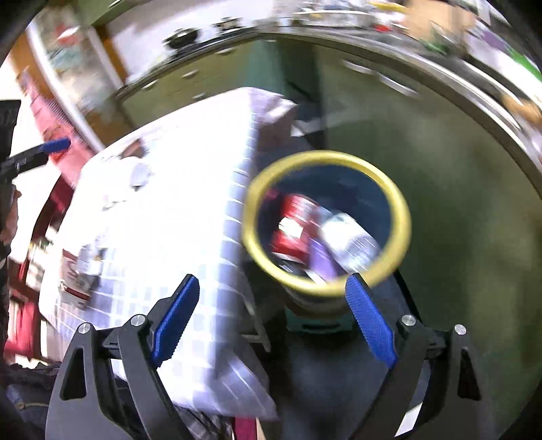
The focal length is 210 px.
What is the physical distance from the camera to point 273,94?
432 mm

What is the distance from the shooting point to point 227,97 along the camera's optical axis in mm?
401

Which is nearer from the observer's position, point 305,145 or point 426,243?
point 426,243

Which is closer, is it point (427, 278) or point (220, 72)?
point (427, 278)

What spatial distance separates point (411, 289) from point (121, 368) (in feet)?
2.813

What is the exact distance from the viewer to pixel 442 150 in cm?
31.5

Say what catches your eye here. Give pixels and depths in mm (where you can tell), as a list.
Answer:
- purple scrap [320,261]
- clear plastic bottle [349,237]
- printed packet [78,278]
- tablecloth [169,220]: 260 mm
- red cola can [293,223]: 320 mm

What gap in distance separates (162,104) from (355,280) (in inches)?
71.93

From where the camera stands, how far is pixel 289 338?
0.748 metres

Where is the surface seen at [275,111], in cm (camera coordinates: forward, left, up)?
(44.8, -1.5, 26.4)

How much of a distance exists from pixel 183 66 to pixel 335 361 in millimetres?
1996

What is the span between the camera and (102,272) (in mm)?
241

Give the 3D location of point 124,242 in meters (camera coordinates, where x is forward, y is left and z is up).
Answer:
(0.261, 0.220, -0.030)

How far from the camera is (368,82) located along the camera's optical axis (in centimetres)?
45.7

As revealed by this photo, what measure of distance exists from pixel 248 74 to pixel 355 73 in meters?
1.187

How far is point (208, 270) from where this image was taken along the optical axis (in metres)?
0.206

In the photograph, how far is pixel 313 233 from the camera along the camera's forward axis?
34.0cm

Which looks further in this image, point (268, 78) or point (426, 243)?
point (268, 78)
